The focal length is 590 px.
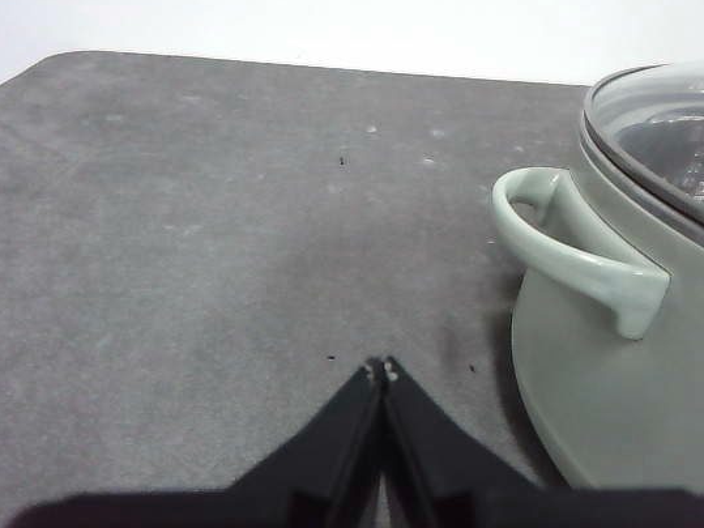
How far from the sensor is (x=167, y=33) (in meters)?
0.725

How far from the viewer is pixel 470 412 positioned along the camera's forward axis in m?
0.279

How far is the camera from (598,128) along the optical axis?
21.7 centimetres

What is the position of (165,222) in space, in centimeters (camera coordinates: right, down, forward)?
(-12.5, -2.8, 40.5)

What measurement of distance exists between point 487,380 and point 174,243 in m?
0.214

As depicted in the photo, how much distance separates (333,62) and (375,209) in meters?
0.370

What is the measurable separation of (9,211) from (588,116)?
14.46 inches

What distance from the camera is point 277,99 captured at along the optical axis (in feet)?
2.059

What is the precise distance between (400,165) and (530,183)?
0.298 m

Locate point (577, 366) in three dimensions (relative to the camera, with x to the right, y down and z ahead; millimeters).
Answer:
(81, 37, 209)

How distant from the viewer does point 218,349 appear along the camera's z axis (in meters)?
0.306

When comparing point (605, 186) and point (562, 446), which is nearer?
point (605, 186)

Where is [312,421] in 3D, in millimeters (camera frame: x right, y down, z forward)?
(-6, 26, 100)

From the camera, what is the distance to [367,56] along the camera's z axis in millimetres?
736

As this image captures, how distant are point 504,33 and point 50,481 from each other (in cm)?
67.6

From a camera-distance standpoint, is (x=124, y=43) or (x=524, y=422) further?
(x=124, y=43)

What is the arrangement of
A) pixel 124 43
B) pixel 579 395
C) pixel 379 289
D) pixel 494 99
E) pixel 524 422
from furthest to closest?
1. pixel 124 43
2. pixel 494 99
3. pixel 379 289
4. pixel 524 422
5. pixel 579 395

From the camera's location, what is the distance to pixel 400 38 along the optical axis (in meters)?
0.723

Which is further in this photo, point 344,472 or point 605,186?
point 605,186

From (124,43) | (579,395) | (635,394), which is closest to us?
(635,394)

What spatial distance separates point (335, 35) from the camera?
72.2 cm

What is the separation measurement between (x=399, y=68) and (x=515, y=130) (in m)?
0.212

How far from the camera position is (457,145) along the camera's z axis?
21.80 inches
